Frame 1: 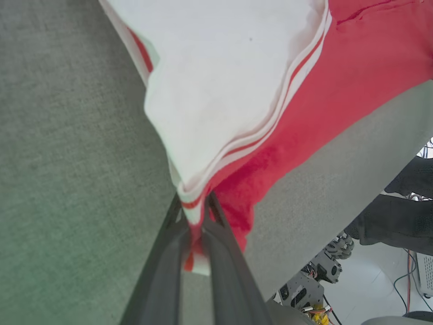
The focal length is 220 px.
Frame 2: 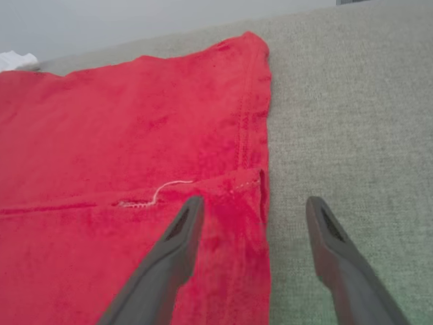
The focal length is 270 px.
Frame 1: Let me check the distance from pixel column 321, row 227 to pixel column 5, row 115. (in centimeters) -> 23.2 centimetres
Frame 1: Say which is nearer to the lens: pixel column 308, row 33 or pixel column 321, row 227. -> pixel column 308, row 33
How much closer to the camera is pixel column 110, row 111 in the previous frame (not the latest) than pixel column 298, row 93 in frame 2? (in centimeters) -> 7.5 centimetres
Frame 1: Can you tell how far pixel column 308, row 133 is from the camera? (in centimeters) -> 17.1 centimetres
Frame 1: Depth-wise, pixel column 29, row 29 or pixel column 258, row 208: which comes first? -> pixel column 29, row 29
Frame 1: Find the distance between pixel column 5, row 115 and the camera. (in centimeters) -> 8.2 centimetres
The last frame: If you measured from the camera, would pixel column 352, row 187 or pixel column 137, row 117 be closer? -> pixel column 352, row 187
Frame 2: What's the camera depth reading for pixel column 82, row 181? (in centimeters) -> 18.0 centimetres
